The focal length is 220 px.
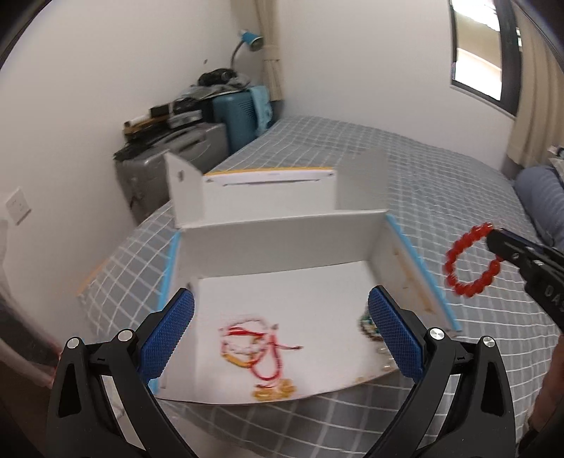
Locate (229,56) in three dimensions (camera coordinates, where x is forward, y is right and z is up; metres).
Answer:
(0.928, -0.294, 1.016)

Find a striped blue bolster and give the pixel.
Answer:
[543, 201]

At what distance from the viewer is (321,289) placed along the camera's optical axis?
1.173ft

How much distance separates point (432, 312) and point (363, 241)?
0.587 feet

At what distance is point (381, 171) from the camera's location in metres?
0.342

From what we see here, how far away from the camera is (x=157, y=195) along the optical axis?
24.95 inches

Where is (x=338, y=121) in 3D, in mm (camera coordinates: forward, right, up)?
(1070, 325, 618)

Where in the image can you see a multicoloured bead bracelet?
(367,326)

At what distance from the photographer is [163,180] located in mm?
631

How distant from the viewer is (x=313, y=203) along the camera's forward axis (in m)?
0.543

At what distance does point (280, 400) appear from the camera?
22.2cm

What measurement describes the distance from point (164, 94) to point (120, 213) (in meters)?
0.551

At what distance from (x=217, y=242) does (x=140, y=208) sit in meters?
0.586

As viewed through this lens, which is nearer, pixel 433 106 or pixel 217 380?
pixel 217 380

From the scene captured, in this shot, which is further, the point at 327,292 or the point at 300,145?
the point at 300,145

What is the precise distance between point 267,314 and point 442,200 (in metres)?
0.703

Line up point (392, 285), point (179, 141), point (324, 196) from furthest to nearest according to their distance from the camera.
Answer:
point (179, 141) → point (324, 196) → point (392, 285)

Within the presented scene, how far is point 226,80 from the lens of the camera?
2.724ft

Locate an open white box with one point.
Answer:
[282, 243]

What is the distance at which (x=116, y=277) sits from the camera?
35.5 cm
